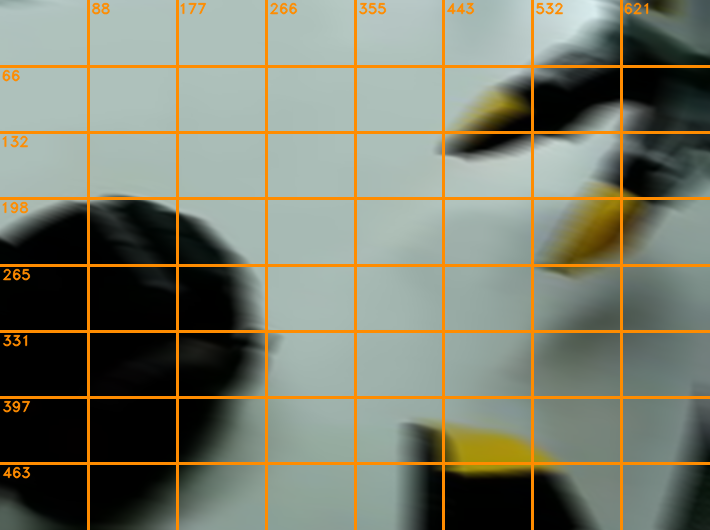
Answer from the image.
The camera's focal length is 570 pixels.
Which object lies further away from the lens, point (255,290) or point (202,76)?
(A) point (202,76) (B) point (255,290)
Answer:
(A)
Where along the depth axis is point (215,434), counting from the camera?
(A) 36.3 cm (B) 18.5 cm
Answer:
(B)
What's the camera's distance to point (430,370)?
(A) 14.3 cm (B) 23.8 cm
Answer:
(B)
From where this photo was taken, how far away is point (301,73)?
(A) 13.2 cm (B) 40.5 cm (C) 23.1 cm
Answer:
(B)
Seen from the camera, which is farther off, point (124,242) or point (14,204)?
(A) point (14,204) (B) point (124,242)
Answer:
(A)
